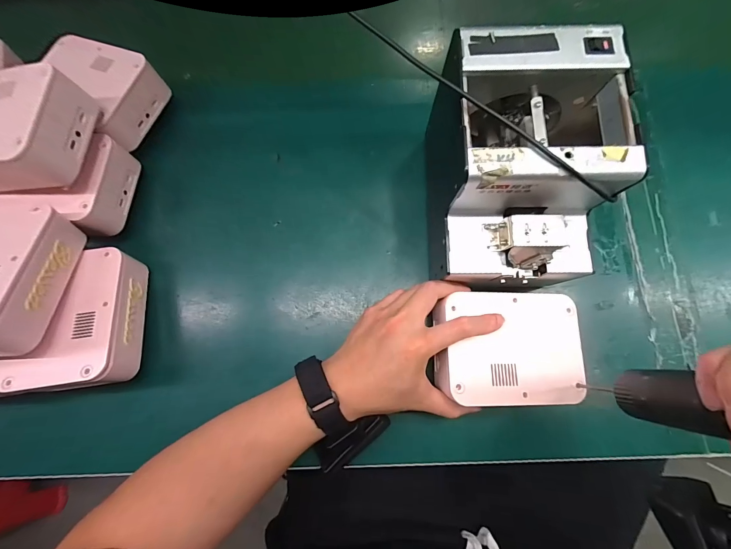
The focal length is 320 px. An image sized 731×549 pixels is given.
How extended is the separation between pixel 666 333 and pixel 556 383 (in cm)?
15.8

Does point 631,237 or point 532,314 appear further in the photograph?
point 631,237

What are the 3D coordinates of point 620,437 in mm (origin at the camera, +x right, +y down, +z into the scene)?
(243, 156, 310)

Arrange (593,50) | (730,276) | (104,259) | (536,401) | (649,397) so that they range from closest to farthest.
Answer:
(649,397) → (593,50) → (536,401) → (104,259) → (730,276)

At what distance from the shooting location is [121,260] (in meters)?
0.319

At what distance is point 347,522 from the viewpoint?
1.197ft

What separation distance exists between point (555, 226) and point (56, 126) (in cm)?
43.0

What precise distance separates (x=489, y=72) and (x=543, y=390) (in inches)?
10.39

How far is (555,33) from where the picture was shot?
240mm

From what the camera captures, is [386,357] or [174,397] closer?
[386,357]

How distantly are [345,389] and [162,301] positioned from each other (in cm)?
23.5

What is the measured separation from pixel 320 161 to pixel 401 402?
0.282 metres

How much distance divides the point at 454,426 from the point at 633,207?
31.6cm

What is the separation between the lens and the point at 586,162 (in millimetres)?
223

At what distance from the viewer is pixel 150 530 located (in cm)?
24.2

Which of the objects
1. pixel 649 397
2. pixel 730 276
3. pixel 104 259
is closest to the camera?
pixel 649 397

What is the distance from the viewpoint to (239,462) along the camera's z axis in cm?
26.1

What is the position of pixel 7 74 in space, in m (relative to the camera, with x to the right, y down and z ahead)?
(-0.314, -0.176, 0.285)

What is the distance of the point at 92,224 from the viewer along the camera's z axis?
323 mm

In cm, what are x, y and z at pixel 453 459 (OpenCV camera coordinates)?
(8.8, 18.5, 32.4)

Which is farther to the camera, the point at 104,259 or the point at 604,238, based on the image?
the point at 604,238

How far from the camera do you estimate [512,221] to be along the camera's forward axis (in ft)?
0.855

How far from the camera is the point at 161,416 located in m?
0.327
